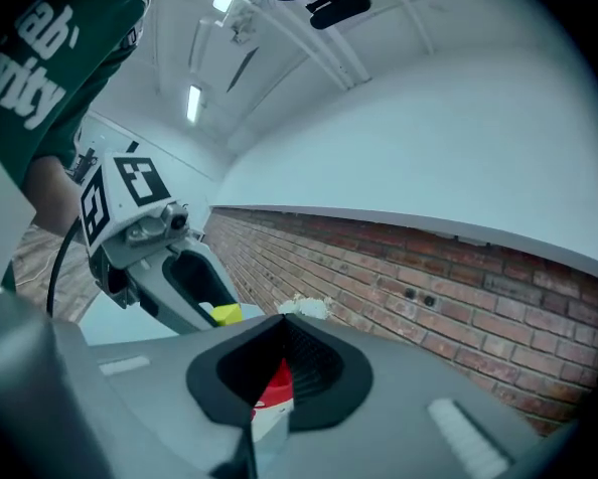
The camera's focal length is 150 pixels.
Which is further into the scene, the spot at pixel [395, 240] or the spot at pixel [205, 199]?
The spot at pixel [205, 199].
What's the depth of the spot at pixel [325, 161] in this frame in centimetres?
91.8 cm.
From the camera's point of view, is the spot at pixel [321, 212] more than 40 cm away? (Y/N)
Y.
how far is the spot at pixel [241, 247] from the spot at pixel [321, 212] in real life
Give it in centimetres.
111.0 cm.
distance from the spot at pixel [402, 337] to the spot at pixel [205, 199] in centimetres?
463.4 cm.
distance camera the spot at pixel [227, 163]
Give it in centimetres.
391.8 cm.
